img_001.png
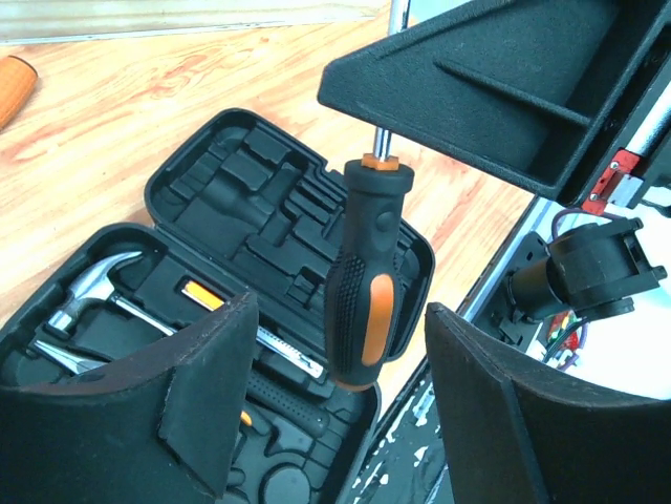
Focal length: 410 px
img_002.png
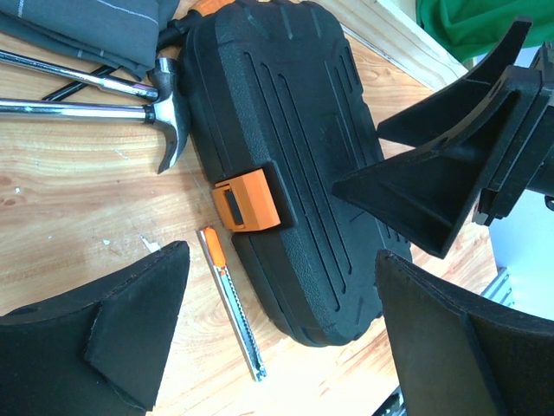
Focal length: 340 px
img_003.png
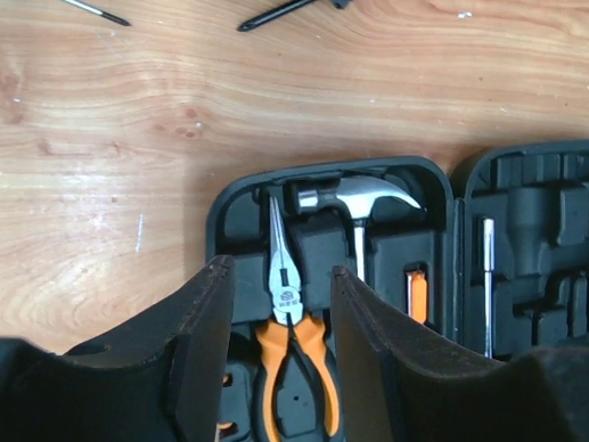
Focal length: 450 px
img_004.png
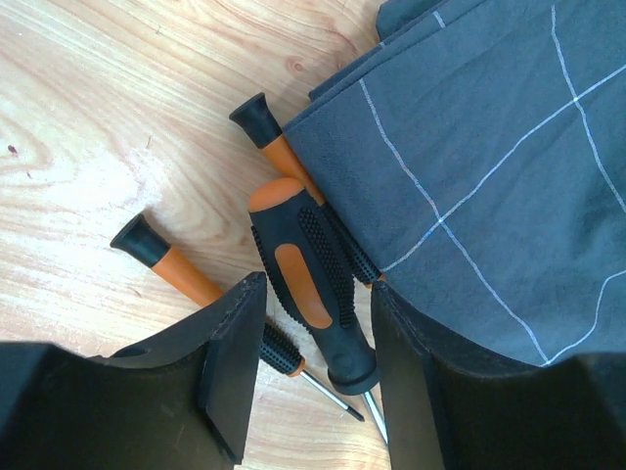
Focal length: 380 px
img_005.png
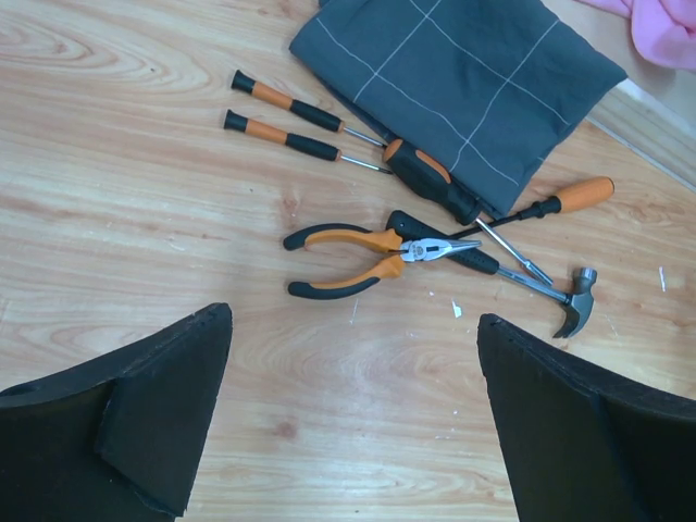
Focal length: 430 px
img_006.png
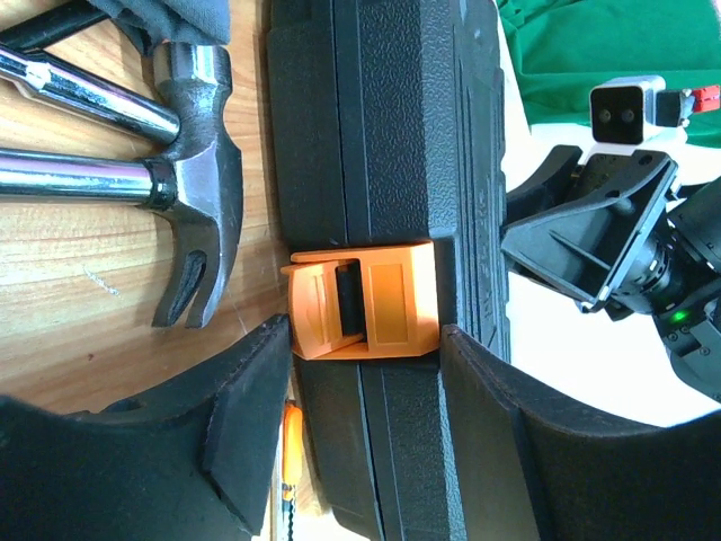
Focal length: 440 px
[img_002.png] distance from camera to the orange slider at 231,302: 24.7 centimeters
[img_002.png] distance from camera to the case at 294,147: 21.9 centimeters
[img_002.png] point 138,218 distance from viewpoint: 21.2 centimeters
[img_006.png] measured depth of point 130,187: 9.8 centimeters
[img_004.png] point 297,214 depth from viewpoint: 13.5 centimeters
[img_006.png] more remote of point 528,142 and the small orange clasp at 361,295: point 528,142
